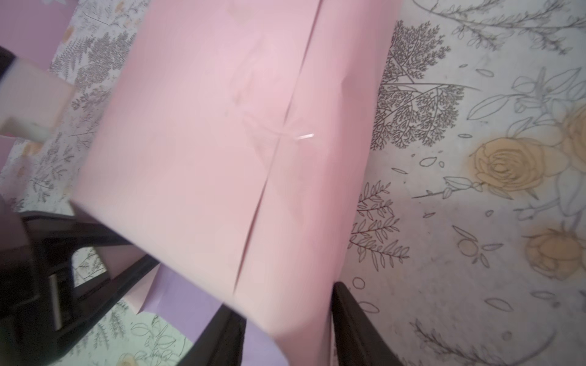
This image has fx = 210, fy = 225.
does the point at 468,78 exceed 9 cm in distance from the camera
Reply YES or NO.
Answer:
YES
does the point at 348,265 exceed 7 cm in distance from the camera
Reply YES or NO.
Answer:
YES
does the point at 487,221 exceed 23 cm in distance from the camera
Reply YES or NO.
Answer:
NO
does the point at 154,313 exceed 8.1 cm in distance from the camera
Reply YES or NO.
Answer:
YES
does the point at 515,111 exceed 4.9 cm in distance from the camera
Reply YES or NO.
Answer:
YES
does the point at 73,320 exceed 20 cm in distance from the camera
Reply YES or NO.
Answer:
NO
